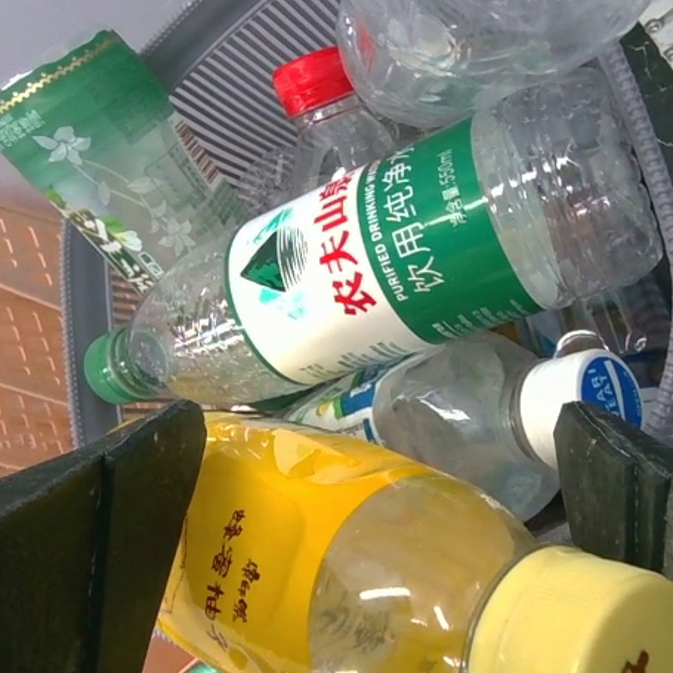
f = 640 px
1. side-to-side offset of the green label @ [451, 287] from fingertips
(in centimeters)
The horizontal offset in the image from the tool tip to the green label @ [451, 287] is 1.9 centimeters to the right.
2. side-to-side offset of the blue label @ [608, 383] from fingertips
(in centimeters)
The horizontal offset in the image from the tool tip to the blue label @ [608, 383] is 5.9 centimeters to the right.
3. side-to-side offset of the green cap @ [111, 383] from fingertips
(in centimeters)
The horizontal offset in the image from the tool tip to the green cap @ [111, 383] is 11.1 centimeters to the left.
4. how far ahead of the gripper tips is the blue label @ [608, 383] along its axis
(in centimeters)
To be level with the blue label @ [608, 383], the gripper must still advance 1.4 centimeters.
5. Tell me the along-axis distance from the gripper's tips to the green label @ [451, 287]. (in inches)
Moving straight along its axis, the tool tip reaches the level of the green label @ [451, 287] after 1.6 inches.
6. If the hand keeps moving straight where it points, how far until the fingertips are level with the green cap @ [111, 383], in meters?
The green cap @ [111, 383] lies ahead of the gripper tips, along the gripper axis, by 0.068 meters.
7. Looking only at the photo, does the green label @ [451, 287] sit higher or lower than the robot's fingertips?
The green label @ [451, 287] is higher in the photo.
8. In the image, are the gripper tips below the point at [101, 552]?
No.
